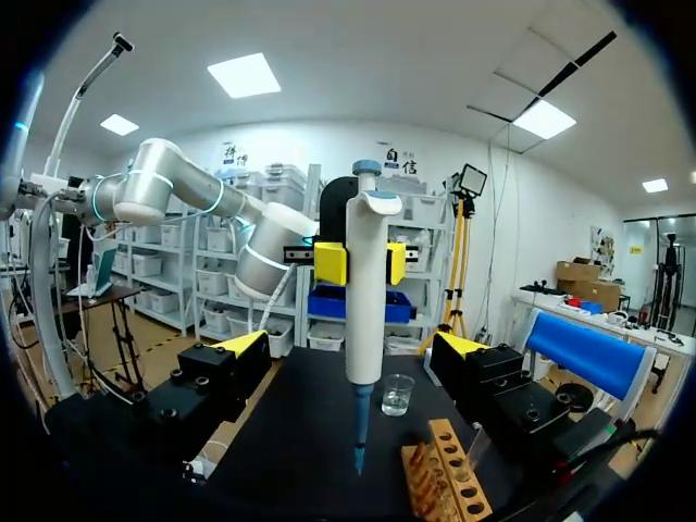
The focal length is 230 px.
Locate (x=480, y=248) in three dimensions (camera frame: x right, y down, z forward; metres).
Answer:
(1.470, -0.069, 2.361)

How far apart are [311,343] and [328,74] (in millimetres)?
2391

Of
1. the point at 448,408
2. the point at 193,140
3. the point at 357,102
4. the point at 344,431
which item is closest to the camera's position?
the point at 344,431

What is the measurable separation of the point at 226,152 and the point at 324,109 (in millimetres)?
1348

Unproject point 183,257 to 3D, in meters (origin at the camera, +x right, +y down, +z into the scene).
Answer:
(-1.727, 0.028, 1.876)

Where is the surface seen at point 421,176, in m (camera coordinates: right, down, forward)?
(0.761, -0.862, 2.366)

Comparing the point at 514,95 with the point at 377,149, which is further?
the point at 377,149

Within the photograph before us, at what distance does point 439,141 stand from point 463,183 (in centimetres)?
114.6

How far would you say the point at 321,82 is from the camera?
5.599ft

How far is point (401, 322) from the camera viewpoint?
70.47 inches

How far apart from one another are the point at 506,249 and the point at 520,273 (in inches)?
15.81

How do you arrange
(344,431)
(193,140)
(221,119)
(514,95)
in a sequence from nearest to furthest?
1. (344,431)
2. (514,95)
3. (221,119)
4. (193,140)

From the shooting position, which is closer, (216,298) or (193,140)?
(216,298)

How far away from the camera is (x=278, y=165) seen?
73.39 inches

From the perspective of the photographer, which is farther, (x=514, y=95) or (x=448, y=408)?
(x=514, y=95)

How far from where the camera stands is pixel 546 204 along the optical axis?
7.655 ft

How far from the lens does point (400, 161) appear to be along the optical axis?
2368mm

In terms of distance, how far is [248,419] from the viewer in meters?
0.34

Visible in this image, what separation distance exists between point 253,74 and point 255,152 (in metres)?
1.06

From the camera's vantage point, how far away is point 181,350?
5.272ft

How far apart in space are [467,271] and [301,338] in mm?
1886

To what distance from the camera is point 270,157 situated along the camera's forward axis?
94.30 inches

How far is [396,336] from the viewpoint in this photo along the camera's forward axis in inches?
81.42
